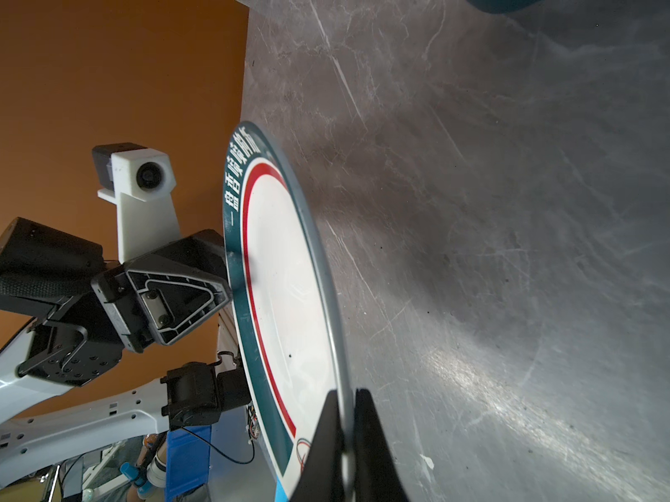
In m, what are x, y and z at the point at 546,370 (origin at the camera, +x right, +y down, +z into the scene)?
(0.126, 0.066, 0.163)

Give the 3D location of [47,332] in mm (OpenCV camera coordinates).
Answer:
(-288, 76, 300)

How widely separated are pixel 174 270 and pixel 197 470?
36.14 inches

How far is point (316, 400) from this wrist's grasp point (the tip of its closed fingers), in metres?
0.046

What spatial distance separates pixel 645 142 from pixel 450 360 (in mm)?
166

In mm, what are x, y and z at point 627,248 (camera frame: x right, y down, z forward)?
(147, -1, 134)

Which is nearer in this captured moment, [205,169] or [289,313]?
[289,313]

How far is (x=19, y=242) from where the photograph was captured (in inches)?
8.90

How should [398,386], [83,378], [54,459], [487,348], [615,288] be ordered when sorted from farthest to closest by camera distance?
[54,459]
[83,378]
[398,386]
[487,348]
[615,288]

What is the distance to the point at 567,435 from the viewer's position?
15.6cm

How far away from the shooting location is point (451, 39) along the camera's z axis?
0.707ft

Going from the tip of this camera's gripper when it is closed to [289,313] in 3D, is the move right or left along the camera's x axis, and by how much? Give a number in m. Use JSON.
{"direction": "left", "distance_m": 0.029}

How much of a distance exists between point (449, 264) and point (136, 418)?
484mm

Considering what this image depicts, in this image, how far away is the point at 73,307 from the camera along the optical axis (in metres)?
0.275

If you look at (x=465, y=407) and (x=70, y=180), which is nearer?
(x=465, y=407)

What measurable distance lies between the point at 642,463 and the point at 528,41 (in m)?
0.225

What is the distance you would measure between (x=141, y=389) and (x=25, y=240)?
31.9 cm

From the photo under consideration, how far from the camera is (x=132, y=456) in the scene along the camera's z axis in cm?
83.7

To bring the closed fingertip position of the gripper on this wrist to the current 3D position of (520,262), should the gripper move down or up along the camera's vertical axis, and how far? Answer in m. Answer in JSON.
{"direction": "up", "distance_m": 0.041}

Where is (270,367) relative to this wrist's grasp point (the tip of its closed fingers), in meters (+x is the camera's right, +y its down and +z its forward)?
(-0.047, 0.026, 0.100)

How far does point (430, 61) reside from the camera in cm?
23.2

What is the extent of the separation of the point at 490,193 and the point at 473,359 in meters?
0.111

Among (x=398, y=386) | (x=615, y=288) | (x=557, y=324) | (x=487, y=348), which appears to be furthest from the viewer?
(x=398, y=386)

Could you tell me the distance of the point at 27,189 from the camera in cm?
55.6

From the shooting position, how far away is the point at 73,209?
1.944 ft

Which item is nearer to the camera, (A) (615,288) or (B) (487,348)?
(A) (615,288)

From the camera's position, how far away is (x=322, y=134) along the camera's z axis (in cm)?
37.4
